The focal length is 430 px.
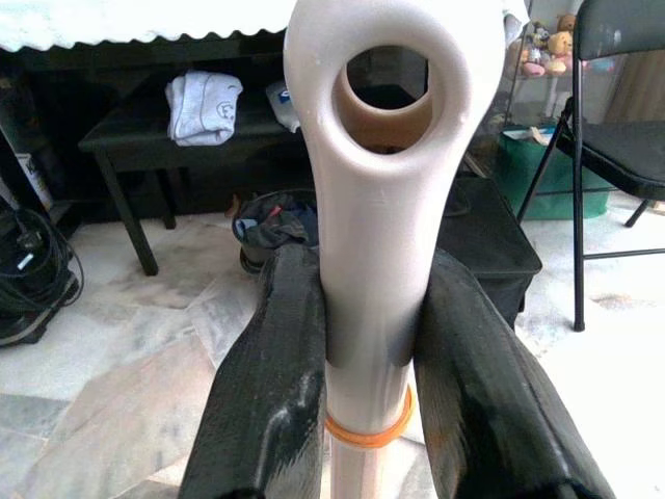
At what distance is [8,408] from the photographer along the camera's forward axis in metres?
0.93

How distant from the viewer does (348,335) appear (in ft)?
0.27

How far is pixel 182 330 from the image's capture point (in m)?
1.09

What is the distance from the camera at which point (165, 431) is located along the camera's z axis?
87.7 centimetres

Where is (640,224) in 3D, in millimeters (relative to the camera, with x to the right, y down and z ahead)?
(998, -78, 1370)

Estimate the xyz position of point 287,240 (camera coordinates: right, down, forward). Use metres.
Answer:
(-0.115, -0.016, 0.956)

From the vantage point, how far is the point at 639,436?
835 mm

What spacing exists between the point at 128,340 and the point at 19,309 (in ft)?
0.85

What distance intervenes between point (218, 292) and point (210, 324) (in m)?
0.12

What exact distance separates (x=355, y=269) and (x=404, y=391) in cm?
4.4

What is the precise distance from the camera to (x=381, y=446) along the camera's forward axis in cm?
10.8

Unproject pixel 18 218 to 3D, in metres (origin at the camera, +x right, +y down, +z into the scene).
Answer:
(-0.775, -0.070, 1.002)

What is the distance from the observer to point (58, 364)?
101.6 cm

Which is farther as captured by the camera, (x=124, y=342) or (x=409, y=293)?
(x=124, y=342)

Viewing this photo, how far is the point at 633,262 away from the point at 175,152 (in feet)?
4.35

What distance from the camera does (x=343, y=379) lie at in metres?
0.09

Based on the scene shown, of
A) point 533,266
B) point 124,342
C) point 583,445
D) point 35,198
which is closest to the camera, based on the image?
point 583,445

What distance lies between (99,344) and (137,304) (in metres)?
0.15

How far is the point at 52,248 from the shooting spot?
1.08 m

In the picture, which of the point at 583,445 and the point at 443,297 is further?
the point at 443,297

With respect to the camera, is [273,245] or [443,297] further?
[273,245]

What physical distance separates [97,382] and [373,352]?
109.9 centimetres

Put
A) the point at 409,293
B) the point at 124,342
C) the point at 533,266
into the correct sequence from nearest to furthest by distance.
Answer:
1. the point at 409,293
2. the point at 533,266
3. the point at 124,342
